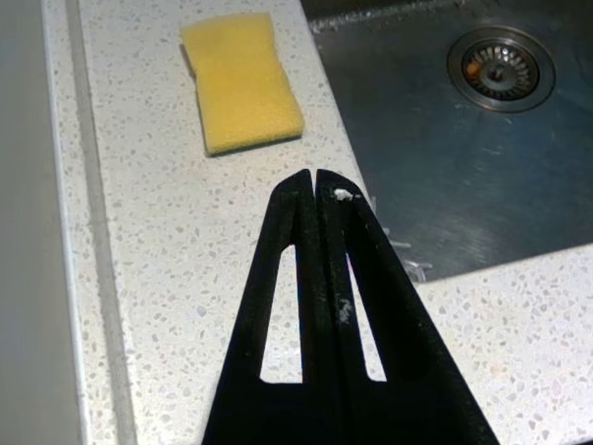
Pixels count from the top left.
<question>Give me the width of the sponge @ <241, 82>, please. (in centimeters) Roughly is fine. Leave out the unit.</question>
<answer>6</answer>
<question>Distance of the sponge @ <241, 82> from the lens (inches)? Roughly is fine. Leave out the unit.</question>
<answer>15</answer>
